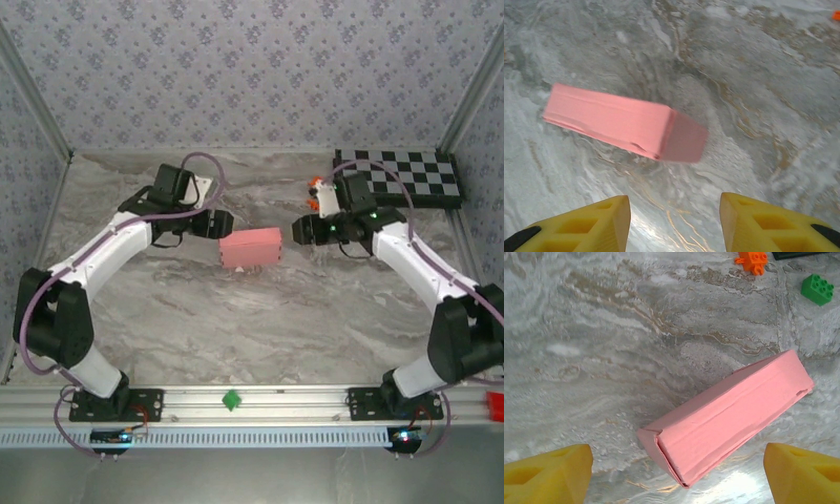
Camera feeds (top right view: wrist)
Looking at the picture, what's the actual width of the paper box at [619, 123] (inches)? Close to 1.6 in.
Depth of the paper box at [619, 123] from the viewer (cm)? Approximately 17.5 cm.
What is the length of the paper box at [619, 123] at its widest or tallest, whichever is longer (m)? Approximately 0.178 m.
